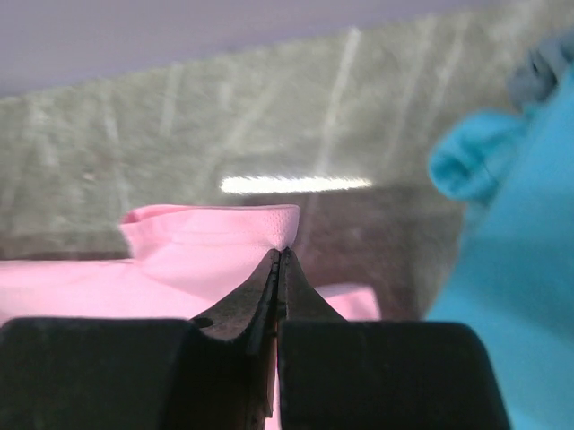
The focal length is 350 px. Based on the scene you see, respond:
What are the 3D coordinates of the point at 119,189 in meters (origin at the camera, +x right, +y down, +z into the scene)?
(-0.166, -0.023, 0.333)

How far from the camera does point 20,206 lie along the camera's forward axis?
1.355ft

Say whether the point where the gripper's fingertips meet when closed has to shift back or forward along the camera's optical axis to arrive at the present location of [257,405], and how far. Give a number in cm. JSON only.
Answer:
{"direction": "back", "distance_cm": 7.9}

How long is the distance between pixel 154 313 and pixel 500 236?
300mm

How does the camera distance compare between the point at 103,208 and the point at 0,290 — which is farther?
the point at 0,290

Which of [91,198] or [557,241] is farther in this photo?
[91,198]

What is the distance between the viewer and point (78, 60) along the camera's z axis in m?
0.304

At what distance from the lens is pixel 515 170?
13.5cm

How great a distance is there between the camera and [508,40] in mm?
186

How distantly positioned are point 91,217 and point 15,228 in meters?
0.147

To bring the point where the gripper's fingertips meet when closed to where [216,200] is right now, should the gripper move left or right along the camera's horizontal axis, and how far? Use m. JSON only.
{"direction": "left", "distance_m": 0.057}

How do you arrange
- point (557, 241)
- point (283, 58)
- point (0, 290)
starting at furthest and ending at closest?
1. point (0, 290)
2. point (283, 58)
3. point (557, 241)

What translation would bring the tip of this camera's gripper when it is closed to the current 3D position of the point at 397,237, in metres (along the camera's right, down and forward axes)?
(0.071, -0.003, 0.075)

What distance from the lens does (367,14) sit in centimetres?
21.4

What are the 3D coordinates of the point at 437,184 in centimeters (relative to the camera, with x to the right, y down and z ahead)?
(6.3, -1.3, 15.6)

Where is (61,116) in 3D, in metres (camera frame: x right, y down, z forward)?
(-0.239, -0.099, 0.359)

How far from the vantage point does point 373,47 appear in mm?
217

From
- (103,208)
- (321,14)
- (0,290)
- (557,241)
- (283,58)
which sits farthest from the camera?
(0,290)

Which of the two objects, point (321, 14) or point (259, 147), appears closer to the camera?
point (321, 14)

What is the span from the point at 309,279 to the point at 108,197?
0.723 ft

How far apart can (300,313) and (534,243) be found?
10.6 centimetres

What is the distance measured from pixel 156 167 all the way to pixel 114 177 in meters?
0.057

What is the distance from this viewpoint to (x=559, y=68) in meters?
0.145

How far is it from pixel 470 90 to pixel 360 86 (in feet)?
0.209

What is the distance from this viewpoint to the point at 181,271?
0.299m

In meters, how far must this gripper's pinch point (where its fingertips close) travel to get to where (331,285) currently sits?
0.109

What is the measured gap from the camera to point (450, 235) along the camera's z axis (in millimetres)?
211
